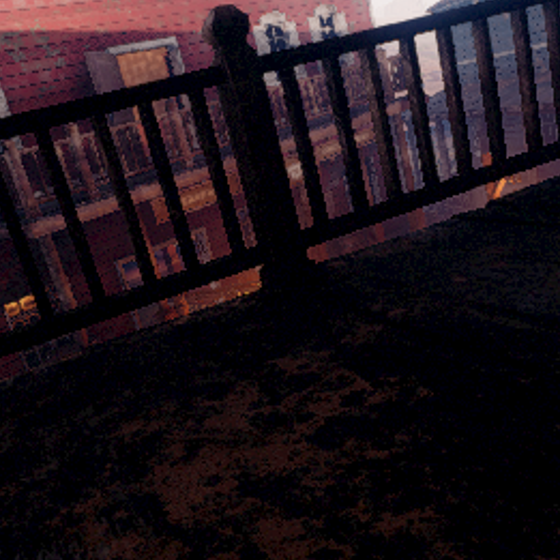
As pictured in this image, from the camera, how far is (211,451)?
65.7 inches

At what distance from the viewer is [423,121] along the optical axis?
10.0 feet

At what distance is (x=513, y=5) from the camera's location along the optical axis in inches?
124

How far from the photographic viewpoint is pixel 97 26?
14040 mm

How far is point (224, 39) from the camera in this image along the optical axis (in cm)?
262

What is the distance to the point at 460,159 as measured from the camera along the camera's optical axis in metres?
3.21

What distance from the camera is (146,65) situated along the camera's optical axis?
17916 mm

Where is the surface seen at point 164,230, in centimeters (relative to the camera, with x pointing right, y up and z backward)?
(-254, 103, -1513)

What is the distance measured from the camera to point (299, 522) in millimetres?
1298

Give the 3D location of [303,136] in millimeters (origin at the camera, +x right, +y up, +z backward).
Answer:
(94, 571, -2829)

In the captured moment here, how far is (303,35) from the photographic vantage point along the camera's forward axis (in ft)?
59.2

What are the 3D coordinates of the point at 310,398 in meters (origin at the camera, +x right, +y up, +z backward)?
(0.08, -0.33, -1.85)

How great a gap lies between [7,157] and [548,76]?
16606 mm
